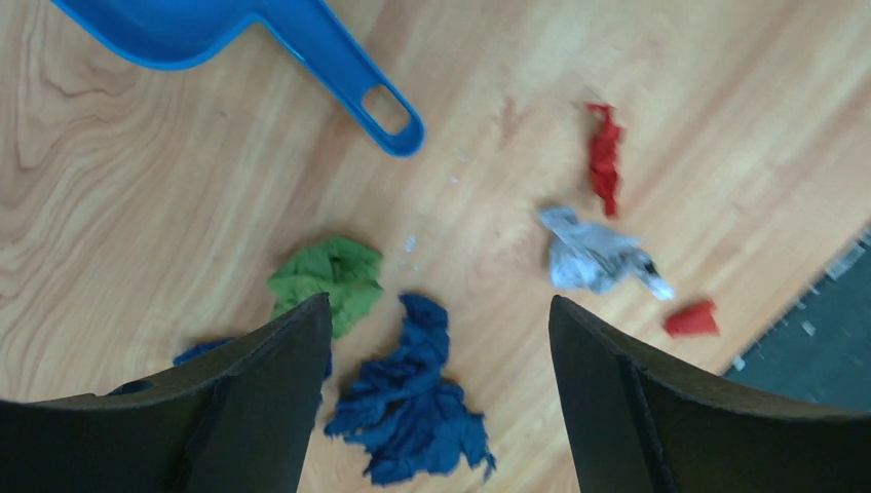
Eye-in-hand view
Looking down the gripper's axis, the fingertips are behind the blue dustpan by 8.8 centimeters.
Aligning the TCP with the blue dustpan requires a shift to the left.
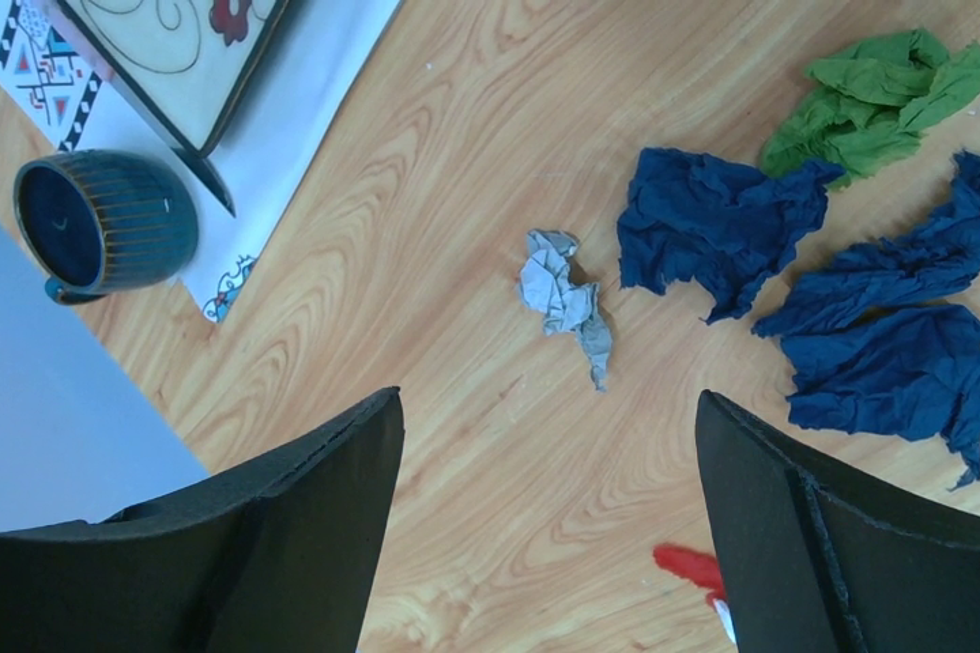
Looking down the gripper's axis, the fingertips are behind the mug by 17.9 centimeters.
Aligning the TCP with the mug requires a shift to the left.
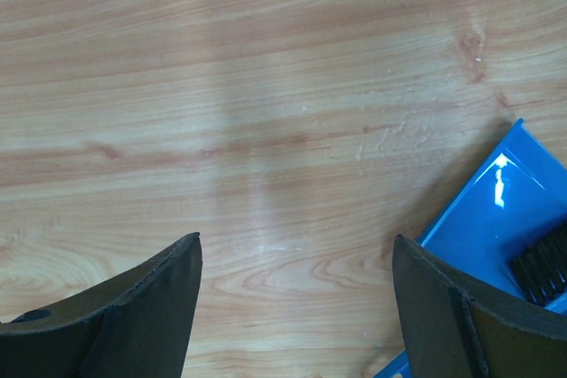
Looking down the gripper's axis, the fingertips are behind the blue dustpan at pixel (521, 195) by 6.1 centimeters.
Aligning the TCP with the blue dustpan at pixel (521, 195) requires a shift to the right.
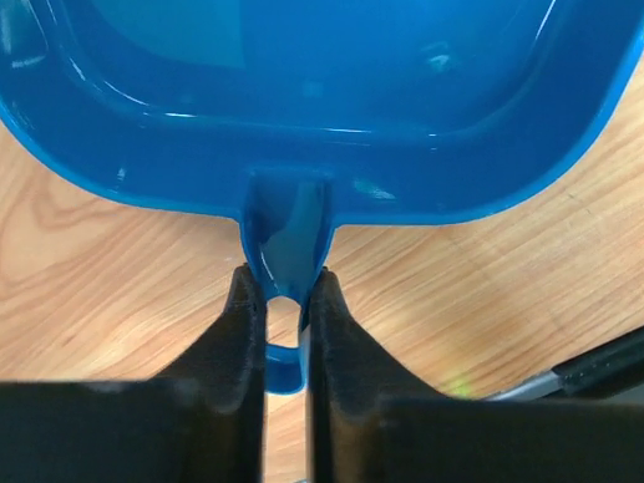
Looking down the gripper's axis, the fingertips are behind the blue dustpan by 2.1 centimeters.
